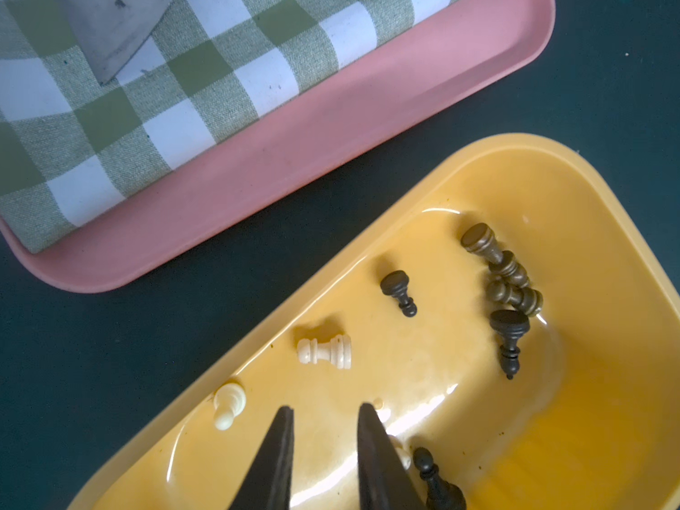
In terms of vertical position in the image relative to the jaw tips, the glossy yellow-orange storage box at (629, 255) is further up.
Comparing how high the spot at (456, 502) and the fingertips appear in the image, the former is lower.
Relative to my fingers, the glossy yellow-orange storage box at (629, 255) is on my right.
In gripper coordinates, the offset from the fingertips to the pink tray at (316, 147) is 0.2 inches left, 2.5 inches up and 4.0 inches forward.
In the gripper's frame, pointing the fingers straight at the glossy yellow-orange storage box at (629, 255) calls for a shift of 4.9 inches right and 1.3 inches up.
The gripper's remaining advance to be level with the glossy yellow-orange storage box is 1.9 inches.
